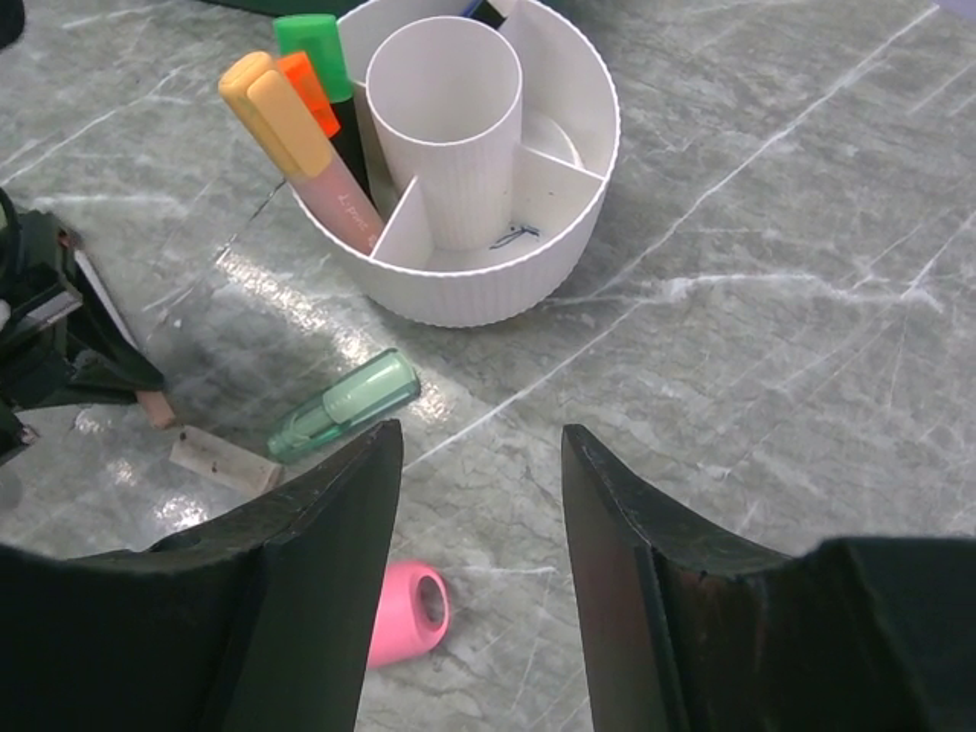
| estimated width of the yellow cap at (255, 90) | 23 mm |
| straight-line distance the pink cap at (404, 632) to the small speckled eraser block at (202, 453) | 140 mm |
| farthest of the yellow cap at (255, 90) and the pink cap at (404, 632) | the pink cap |
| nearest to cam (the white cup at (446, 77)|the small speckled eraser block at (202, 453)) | the white cup |
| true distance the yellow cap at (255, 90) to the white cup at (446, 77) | 87 mm |
